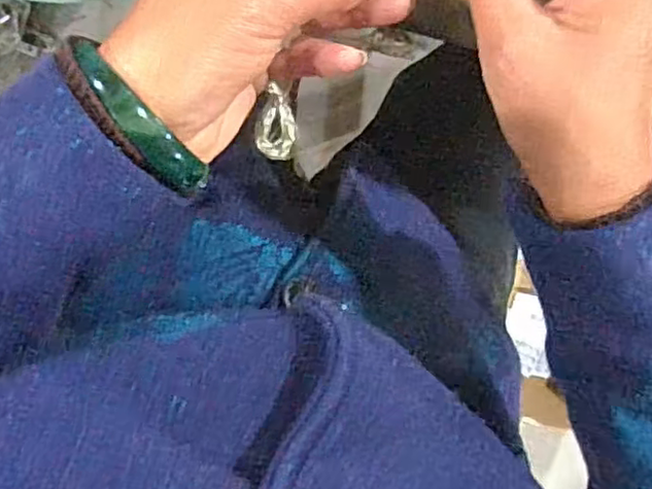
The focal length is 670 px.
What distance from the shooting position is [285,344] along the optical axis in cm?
31.9

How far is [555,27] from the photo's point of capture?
223 millimetres

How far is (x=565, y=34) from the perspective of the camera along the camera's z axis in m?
0.221

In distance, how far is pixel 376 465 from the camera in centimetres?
30.6

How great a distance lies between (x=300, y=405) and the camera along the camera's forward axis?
313 mm

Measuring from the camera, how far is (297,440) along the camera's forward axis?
30.7cm

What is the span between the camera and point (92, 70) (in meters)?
0.222

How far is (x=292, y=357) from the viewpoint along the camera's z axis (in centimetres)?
31.9
